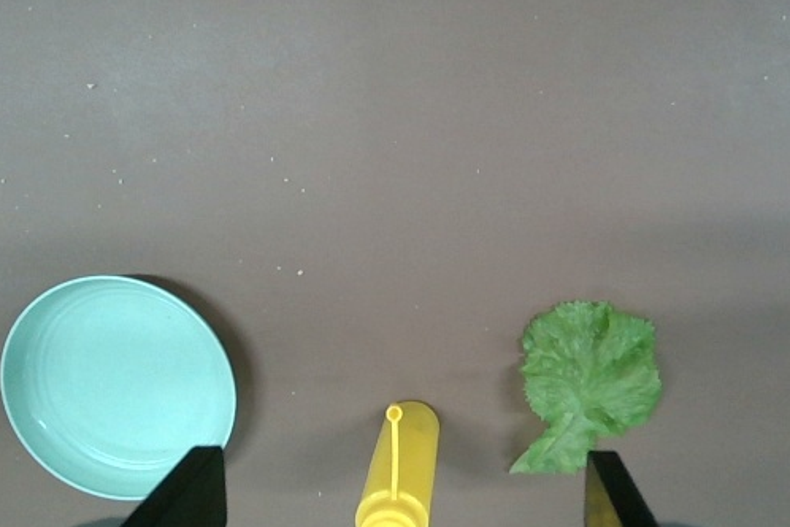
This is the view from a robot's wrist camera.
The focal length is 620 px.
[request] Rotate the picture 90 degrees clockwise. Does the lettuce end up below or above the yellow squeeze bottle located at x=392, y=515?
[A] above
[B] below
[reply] B
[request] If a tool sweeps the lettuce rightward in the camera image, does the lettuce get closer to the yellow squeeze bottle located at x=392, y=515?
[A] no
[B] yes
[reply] A
